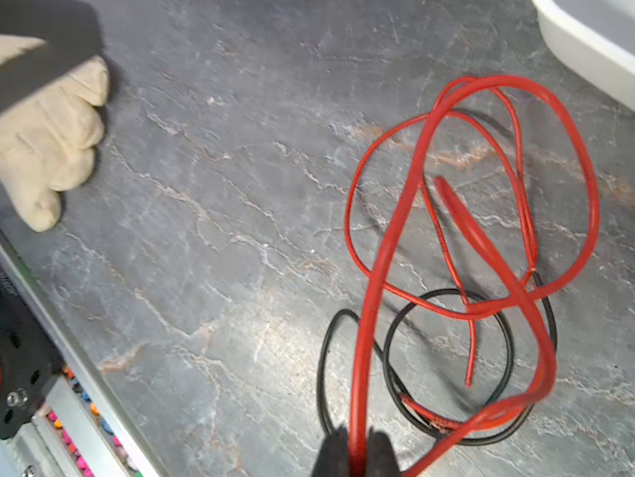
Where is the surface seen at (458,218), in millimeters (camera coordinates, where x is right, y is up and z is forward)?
(81, 12, 258)

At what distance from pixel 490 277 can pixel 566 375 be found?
5.7 centimetres

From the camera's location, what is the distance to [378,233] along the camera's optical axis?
0.280m

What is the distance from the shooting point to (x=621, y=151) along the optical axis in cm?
23.0

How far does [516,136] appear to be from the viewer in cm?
24.9

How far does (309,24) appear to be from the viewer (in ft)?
1.028

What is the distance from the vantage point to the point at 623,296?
225mm

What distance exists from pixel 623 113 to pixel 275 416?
0.838ft

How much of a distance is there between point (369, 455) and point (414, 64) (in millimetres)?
243

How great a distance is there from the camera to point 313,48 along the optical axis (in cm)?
31.0

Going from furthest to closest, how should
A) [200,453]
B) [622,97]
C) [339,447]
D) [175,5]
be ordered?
[175,5] → [200,453] → [622,97] → [339,447]

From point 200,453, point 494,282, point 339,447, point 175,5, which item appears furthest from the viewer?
point 175,5

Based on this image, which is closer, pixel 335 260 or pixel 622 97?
pixel 622 97

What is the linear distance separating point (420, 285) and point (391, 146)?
8.1 cm

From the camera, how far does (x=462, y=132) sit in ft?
0.867

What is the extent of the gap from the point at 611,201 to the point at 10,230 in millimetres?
447

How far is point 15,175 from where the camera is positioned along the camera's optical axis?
401 millimetres

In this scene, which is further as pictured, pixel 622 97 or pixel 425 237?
pixel 425 237

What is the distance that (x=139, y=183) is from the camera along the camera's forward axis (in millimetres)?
361

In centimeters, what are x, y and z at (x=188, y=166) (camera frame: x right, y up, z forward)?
(-9.2, 5.1, 34.4)

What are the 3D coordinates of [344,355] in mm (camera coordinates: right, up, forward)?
(18, -63, 283)

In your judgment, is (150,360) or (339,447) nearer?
(339,447)

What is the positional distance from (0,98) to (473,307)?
0.729ft
